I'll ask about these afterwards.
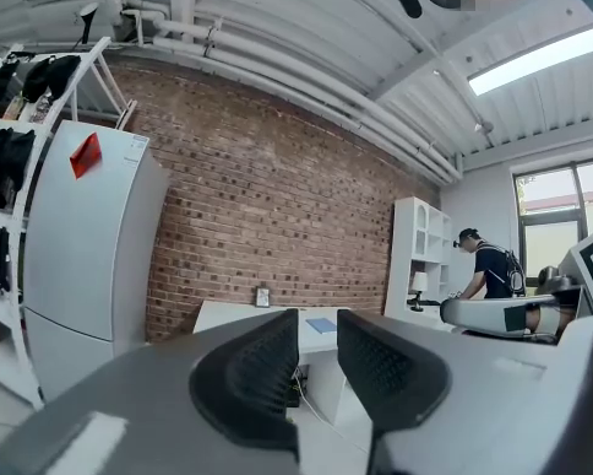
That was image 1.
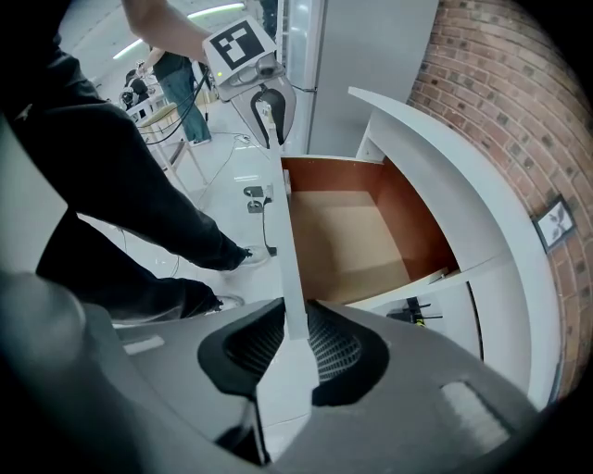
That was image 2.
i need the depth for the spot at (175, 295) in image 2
Roughly 345 millimetres
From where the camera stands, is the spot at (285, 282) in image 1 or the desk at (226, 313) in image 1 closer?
The desk at (226, 313) in image 1
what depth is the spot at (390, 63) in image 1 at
Roughly 1082 millimetres
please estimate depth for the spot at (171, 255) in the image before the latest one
Roughly 1133 millimetres
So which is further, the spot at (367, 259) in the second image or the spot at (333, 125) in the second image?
The spot at (333, 125) in the second image
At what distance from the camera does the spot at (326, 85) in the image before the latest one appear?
Roughly 1147 millimetres
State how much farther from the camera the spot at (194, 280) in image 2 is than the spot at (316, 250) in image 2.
Roughly 236 millimetres
